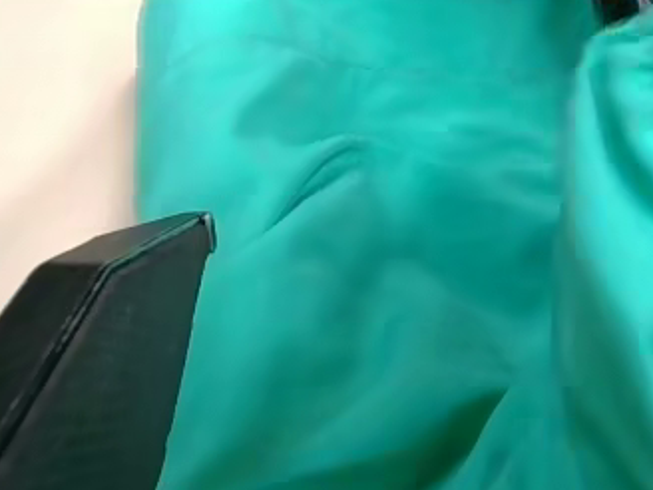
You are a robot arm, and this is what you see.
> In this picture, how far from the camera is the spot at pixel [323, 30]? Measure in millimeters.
187
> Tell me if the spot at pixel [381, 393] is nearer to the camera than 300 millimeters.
Yes
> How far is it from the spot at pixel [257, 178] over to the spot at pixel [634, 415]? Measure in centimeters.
8
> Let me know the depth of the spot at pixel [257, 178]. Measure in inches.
6
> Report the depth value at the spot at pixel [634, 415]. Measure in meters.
0.08
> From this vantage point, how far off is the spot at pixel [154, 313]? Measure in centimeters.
9
